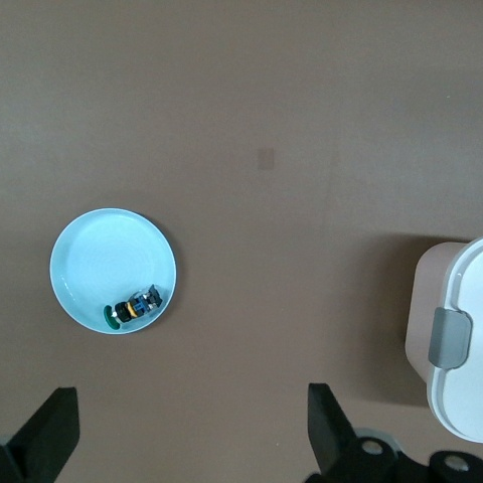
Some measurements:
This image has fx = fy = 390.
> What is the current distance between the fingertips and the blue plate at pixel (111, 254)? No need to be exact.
442 mm
